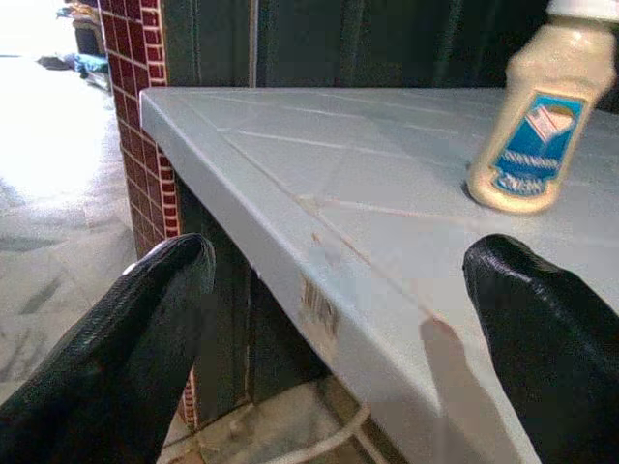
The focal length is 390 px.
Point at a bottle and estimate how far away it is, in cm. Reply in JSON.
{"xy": [562, 72], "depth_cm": 22.2}
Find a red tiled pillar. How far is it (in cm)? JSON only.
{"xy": [132, 21], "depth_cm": 46.4}
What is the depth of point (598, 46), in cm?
21.1
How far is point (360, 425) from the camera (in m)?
0.745
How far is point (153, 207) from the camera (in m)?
0.583
